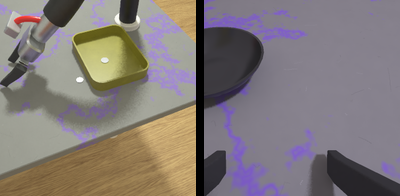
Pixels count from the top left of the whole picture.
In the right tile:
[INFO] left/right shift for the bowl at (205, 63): 102 millimetres to the left.
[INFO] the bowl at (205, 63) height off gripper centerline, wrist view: 103 millimetres up.
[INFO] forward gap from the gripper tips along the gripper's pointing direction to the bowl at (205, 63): 103 millimetres.
